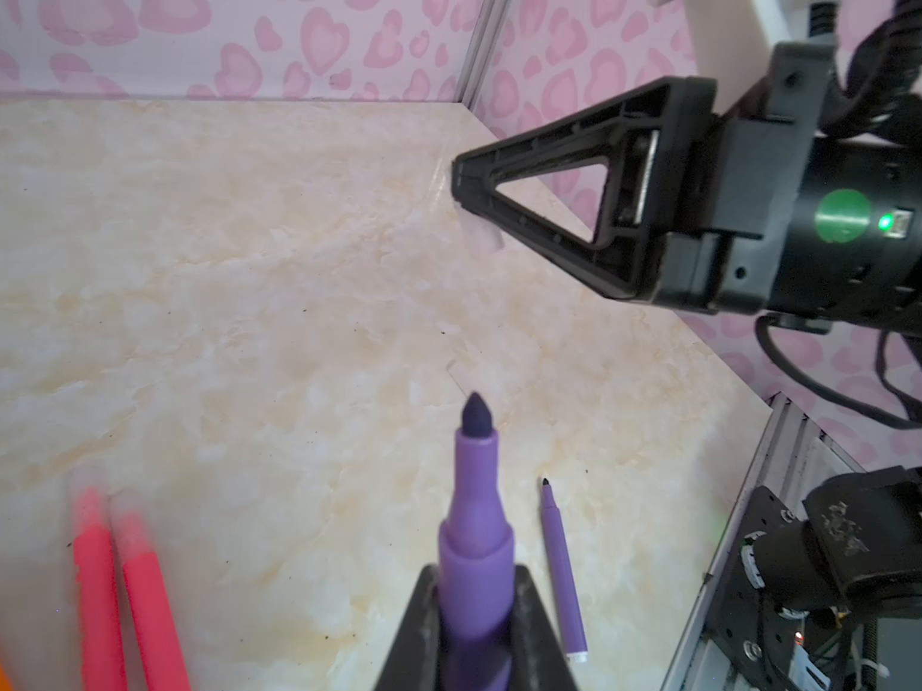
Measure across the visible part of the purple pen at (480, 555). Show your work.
Actual span ~ 1.3 cm
Edge pixels: (439, 555), (513, 555)
Apparent span = 513 - 439 = 74 px
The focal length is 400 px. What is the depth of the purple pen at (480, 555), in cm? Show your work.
Distance = focal length * actual span / apparent span = 400 * 1.3 / 74 = 7.0 cm
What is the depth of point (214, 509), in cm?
25.4
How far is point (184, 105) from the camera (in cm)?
45.1
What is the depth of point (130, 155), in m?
0.383
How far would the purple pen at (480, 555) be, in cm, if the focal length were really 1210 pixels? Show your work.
Distance = focal length * actual span / apparent span = 1210 * 1.3 / 74 = 21.3 cm
